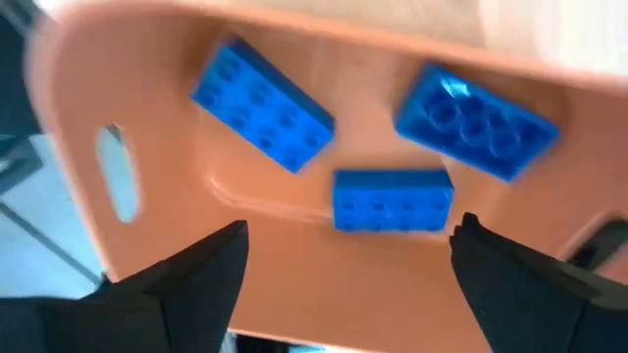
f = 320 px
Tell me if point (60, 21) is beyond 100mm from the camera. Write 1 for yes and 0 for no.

0

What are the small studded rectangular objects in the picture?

Toy building bricks

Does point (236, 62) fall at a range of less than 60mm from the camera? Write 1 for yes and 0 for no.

0

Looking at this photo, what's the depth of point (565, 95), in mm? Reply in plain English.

It's 138mm away.

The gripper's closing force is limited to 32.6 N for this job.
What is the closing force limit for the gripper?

32.6 N

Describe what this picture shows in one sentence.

Three blue toy bricks lie in an orange plastic container, with the dark fingers of a gripper reaching in from the bottom of the view.

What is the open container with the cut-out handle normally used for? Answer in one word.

Storage

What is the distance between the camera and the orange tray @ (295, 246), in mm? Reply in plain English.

Looks like 190mm.

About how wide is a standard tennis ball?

A standard tennis ball is about 6.7 centimetres across.

